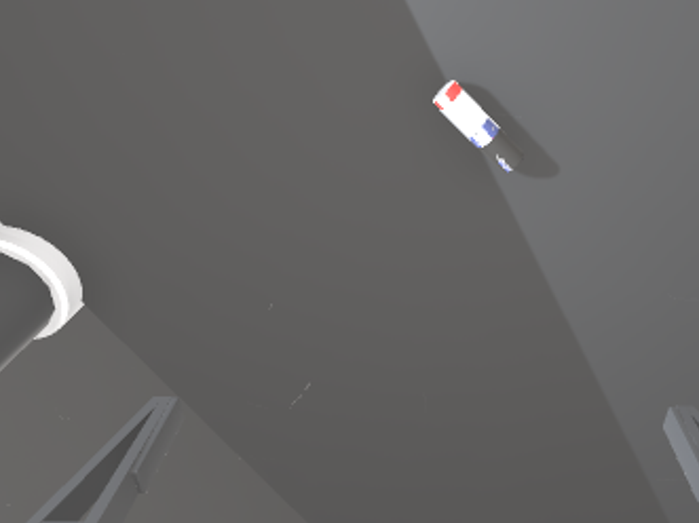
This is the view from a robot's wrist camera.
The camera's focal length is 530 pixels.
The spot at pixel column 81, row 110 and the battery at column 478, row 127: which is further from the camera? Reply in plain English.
Between the spot at pixel column 81, row 110 and the battery at column 478, row 127, the more distant from the lens is the spot at pixel column 81, row 110.
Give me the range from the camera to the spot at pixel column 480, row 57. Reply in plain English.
The camera depth at the spot at pixel column 480, row 57 is 30.4 centimetres.
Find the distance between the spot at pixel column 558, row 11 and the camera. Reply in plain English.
From the lens, the spot at pixel column 558, row 11 is about 28.3 centimetres away.
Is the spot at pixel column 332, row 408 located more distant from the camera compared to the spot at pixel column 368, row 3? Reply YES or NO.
YES
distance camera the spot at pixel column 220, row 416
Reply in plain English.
From where the picture was taken, the spot at pixel column 220, row 416 is about 50.1 centimetres away.
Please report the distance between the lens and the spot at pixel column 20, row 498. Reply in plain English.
The distance between the lens and the spot at pixel column 20, row 498 is 54.4 centimetres.
